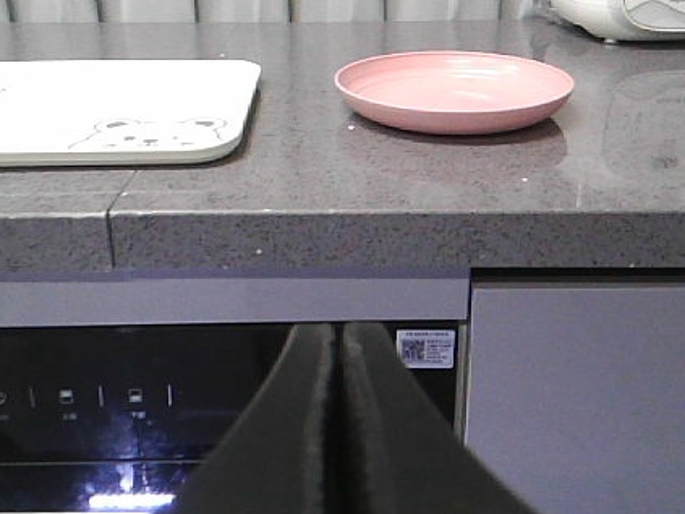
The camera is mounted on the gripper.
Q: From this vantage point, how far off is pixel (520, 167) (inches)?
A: 21.6
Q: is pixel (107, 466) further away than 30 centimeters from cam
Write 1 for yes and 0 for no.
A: 1
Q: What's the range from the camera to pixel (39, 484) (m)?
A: 0.597
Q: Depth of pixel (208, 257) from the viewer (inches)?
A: 19.7
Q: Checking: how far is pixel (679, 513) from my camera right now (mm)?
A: 602
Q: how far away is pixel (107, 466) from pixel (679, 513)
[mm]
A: 411
